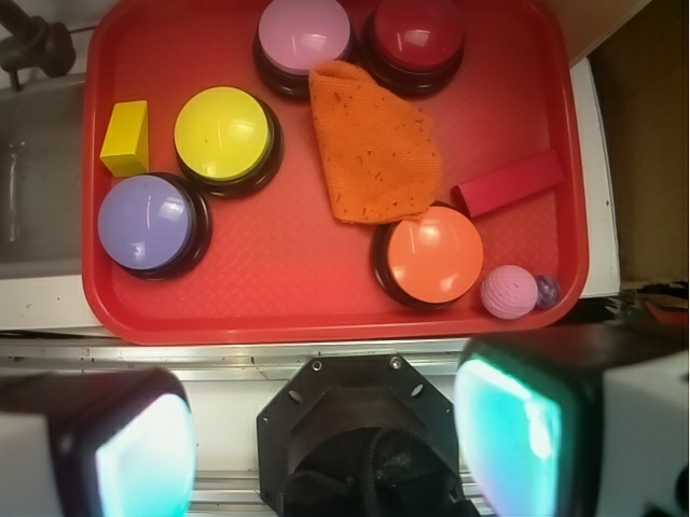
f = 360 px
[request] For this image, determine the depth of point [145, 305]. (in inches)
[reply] I'd say 11.5 inches.
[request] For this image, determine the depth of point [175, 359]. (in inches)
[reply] I'd say 11.5 inches.
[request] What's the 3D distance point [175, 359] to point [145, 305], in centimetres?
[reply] Around 5.2 centimetres.
